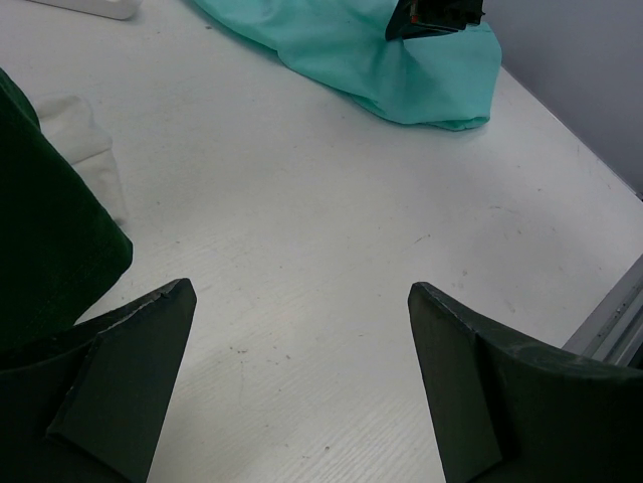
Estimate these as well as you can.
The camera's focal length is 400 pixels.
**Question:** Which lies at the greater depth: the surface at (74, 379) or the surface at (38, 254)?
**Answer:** surface at (38, 254)

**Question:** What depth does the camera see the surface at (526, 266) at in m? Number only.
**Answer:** 0.401

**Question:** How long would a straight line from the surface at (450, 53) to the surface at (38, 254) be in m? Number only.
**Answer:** 0.495

